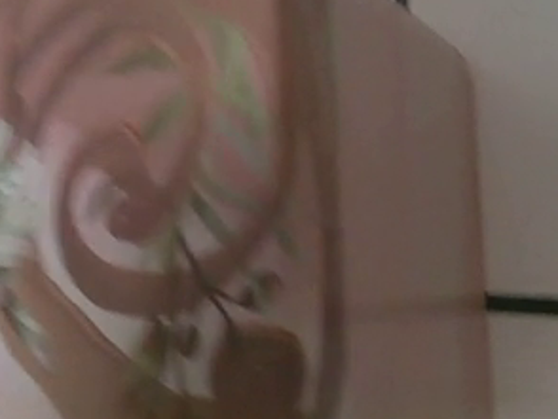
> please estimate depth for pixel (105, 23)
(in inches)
4.2
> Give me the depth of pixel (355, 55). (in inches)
4.3
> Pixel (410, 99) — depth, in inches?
5.1
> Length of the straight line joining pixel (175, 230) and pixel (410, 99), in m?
0.053
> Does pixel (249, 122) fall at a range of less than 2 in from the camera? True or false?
False
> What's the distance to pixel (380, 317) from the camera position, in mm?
110
